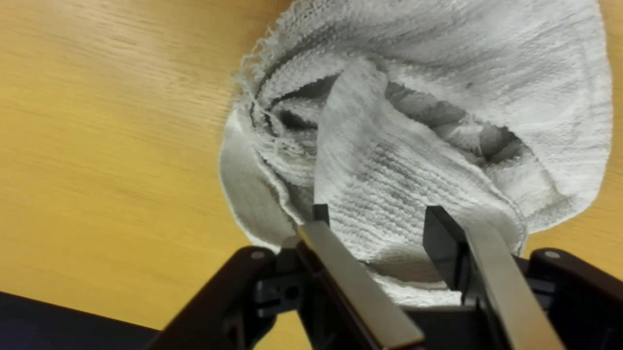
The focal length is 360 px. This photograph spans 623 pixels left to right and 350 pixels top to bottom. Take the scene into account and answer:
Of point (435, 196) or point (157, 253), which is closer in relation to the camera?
point (435, 196)

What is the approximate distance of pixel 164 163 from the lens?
0.899 ft

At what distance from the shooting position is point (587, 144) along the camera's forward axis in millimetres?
172

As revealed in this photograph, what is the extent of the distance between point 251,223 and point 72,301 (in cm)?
41.5

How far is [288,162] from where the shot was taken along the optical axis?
20.0cm

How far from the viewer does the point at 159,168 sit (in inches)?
10.98

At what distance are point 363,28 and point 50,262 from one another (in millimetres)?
446

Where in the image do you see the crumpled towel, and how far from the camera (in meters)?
(486,68), 0.164 meters

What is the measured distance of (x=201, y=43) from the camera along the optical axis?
204mm

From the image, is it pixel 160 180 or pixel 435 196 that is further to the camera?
pixel 160 180

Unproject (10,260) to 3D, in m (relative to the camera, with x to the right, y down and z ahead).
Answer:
(-0.369, 0.103, 0.436)

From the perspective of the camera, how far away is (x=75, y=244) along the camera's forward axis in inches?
14.96

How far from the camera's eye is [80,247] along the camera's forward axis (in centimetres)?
38.2

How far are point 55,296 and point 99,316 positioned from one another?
0.077 metres

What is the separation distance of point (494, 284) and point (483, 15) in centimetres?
12.6

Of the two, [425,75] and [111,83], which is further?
[111,83]

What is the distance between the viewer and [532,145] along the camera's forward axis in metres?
0.180

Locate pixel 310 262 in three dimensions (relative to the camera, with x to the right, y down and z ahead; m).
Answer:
(-0.001, 0.027, 0.112)
